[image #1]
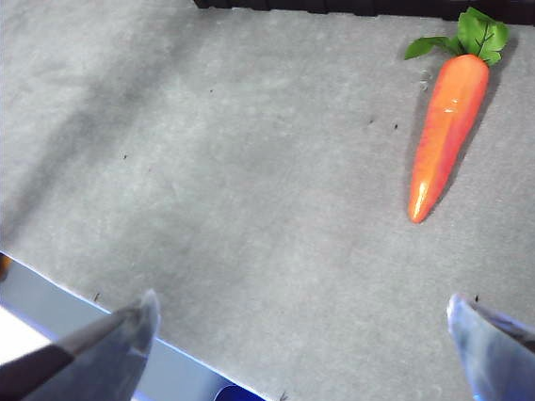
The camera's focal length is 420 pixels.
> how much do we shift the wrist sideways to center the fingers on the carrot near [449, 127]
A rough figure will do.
Right 11 centimeters.
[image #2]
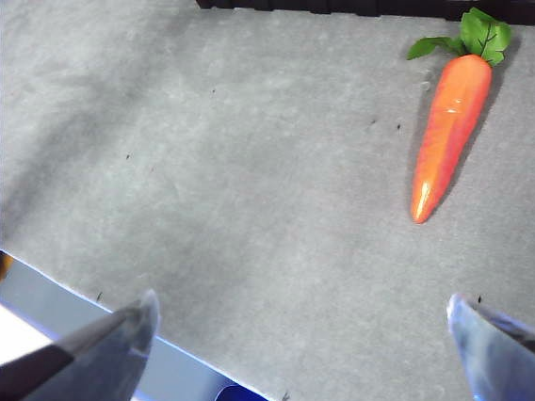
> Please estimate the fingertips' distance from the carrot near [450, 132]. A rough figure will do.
25 centimeters.
